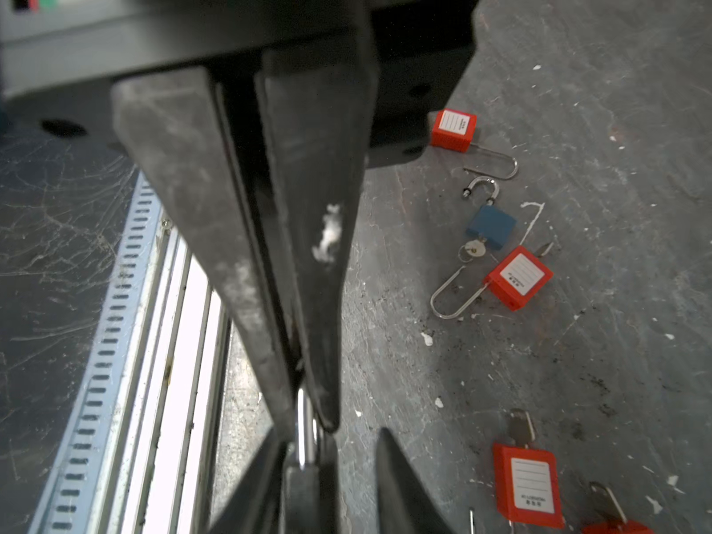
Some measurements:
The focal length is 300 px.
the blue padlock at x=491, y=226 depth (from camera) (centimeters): 32.1
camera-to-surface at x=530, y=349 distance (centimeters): 29.2
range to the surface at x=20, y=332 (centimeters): 28.1
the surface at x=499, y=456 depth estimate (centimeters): 24.8
